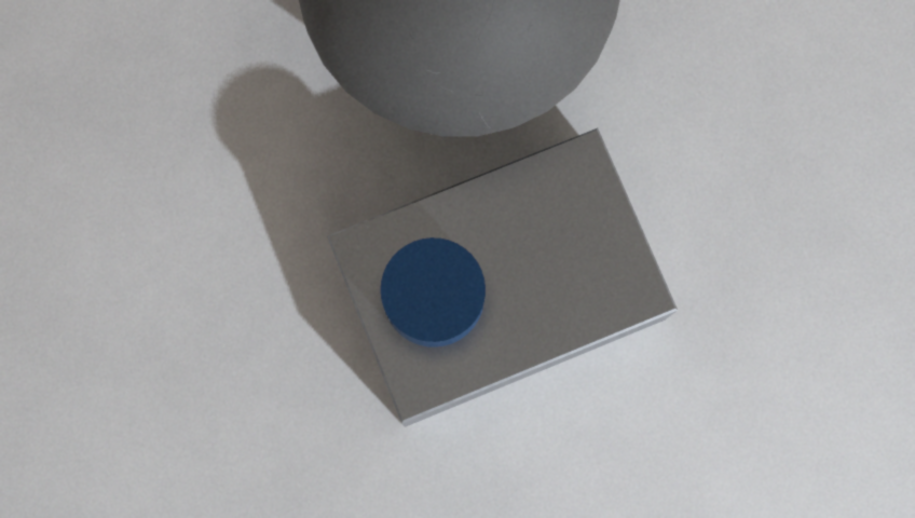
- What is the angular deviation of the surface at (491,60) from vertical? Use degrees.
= 40
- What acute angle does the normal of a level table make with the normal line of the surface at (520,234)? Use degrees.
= 0
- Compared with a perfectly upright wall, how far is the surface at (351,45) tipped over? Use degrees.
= 26
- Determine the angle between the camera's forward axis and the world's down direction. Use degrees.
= 9
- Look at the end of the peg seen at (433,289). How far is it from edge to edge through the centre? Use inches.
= 0.8
